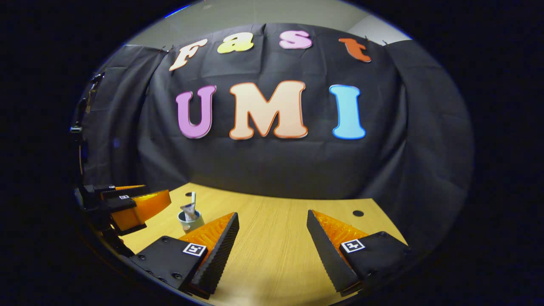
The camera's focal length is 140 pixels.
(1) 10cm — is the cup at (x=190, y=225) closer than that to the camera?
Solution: no
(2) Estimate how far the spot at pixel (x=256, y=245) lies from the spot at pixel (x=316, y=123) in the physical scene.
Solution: 61.9cm
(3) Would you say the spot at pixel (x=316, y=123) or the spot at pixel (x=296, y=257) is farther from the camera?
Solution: the spot at pixel (x=316, y=123)
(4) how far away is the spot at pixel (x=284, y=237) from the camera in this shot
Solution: 39.7cm
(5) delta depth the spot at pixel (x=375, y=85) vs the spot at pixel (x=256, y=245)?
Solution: 15.0cm
